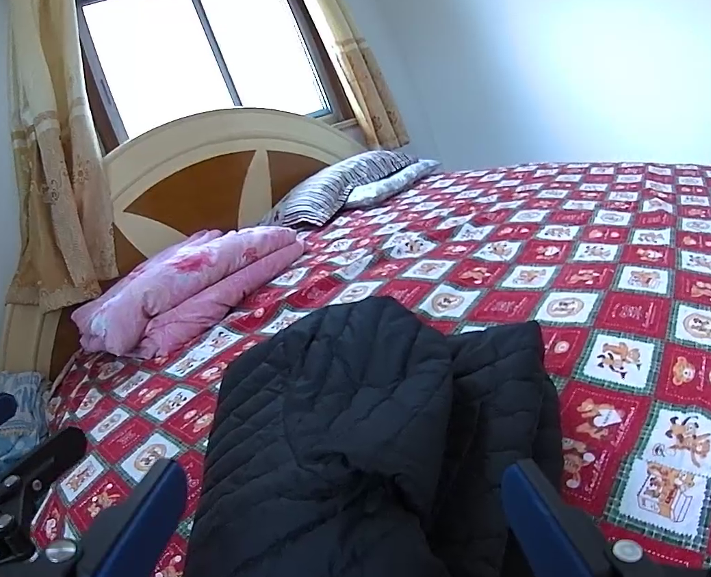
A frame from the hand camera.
the black quilted jacket at (367,469) depth:
0.20 m
the spot at pixel (654,338) depth:
0.35 m
distance from camera to the folded pink quilt at (195,286):
0.82 m
